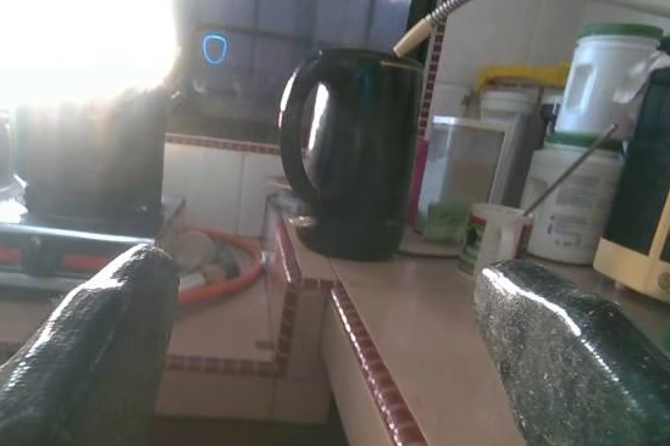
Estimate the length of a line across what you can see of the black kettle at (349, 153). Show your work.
Actual span: about 17.0 cm
Edge pixels: (280, 148), (412, 158)
Apparent span = sqrt((412 - 280)^2 + (158 - 148)^2) = 132 px
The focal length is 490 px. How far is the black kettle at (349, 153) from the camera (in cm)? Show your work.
Distance from the camera = focal length * actual span / apparent span = 490 * 17.0 / 132 = 63.1 cm
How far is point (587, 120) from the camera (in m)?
0.72
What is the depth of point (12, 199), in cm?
75.1
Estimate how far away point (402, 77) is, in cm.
58.8
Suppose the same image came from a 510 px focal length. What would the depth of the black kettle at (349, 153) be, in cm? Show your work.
Distance from the camera = focal length * actual span / apparent span = 510 * 17.0 / 132 = 65.7 cm
